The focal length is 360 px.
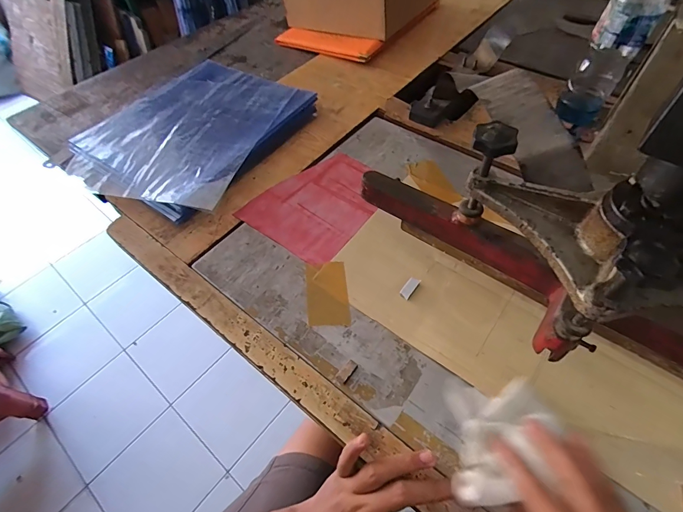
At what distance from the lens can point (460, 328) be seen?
1.289 feet

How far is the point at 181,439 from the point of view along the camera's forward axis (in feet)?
3.996

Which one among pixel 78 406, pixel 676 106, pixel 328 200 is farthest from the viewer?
pixel 78 406

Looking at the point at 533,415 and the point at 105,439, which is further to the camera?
the point at 105,439

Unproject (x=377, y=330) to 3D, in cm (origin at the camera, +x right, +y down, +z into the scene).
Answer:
(3.9, 8.2, 39.6)

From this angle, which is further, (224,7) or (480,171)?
(224,7)

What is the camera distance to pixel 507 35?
0.615 meters

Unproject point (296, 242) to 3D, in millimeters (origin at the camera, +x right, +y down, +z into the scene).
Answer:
(-60, -18, 476)

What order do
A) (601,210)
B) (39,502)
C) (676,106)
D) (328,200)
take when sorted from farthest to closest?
(39,502)
(328,200)
(601,210)
(676,106)

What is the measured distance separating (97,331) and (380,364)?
4.781ft

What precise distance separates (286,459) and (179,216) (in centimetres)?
40.2

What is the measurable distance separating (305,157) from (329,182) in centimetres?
7.1

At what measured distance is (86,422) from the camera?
48.86 inches

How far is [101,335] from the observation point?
4.628 feet

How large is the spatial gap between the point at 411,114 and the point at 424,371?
445 millimetres

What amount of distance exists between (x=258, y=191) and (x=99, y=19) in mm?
2507

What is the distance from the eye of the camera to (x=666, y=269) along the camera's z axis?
0.671 feet

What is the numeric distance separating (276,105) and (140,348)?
1.158 meters

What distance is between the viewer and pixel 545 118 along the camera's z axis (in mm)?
369

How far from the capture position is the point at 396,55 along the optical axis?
77.1cm

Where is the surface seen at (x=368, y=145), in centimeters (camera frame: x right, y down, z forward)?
(4.4, -18.0, 58.6)

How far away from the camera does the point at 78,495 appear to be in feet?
3.608

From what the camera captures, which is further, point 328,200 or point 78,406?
point 78,406
